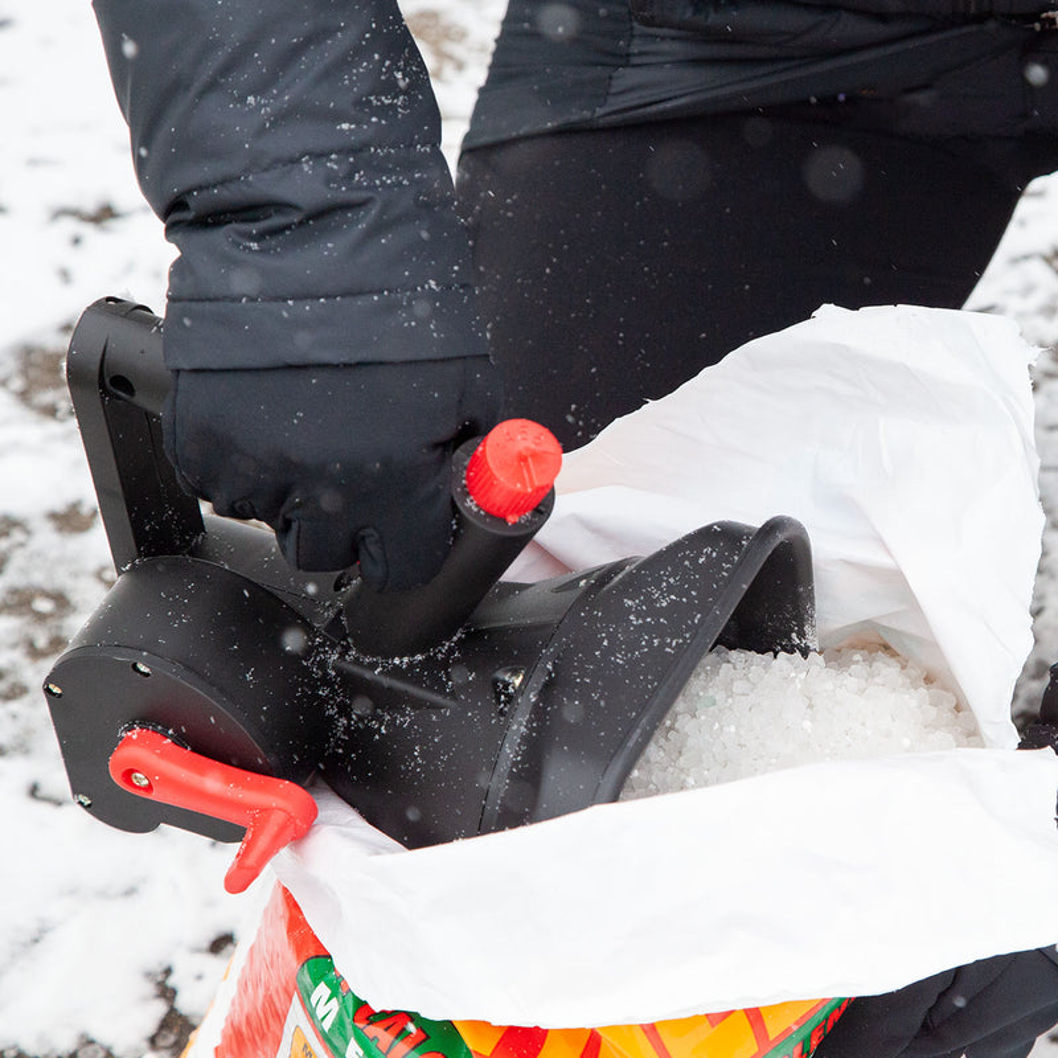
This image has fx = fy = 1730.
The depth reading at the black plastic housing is 63 cm.
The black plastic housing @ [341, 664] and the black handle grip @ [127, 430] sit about 12 cm from each other.
